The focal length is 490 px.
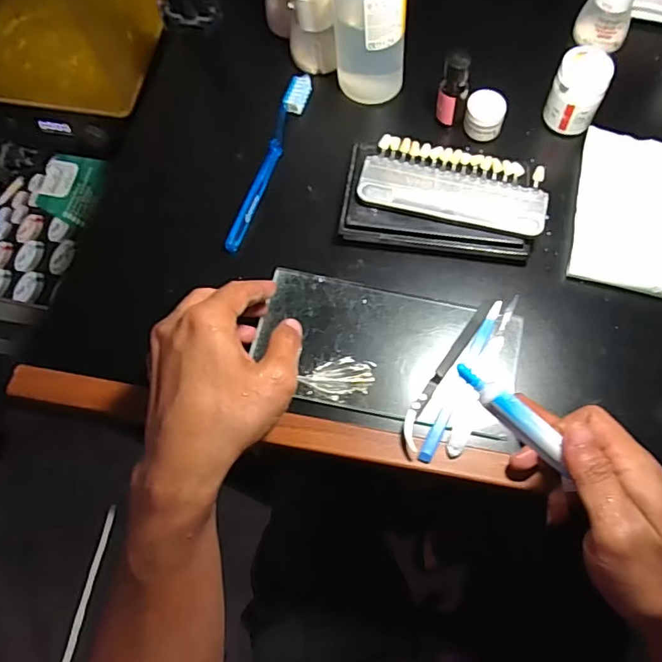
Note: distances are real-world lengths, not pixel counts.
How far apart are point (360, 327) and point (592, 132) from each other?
0.906 ft

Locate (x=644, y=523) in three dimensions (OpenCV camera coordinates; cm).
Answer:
(15.6, 9.5, 21.4)

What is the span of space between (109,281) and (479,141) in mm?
369

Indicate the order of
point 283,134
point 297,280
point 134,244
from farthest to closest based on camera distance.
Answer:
1. point 134,244
2. point 283,134
3. point 297,280

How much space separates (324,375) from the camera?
36.9cm

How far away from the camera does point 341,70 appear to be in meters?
0.478

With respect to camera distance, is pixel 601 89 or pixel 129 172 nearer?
pixel 601 89

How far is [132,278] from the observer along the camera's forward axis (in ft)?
1.715

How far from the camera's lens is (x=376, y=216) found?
1.338 ft

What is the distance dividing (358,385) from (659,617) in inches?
9.17

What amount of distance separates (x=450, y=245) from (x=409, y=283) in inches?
1.82

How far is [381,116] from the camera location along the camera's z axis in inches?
19.46

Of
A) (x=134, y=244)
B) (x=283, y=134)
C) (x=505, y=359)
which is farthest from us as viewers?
(x=134, y=244)

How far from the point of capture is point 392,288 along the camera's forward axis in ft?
1.304

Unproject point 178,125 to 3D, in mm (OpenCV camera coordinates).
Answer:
(-149, -204, 561)

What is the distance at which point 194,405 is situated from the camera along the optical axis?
0.913 feet

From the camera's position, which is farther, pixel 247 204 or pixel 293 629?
pixel 293 629

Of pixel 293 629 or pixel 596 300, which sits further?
pixel 293 629

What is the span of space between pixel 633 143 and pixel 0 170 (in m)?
0.726

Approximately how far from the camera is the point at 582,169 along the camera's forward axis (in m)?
0.419

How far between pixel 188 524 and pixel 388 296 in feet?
0.722

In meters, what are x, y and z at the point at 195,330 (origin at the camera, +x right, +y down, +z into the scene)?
(-0.074, 0.002, 0.296)

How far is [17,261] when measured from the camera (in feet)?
2.216
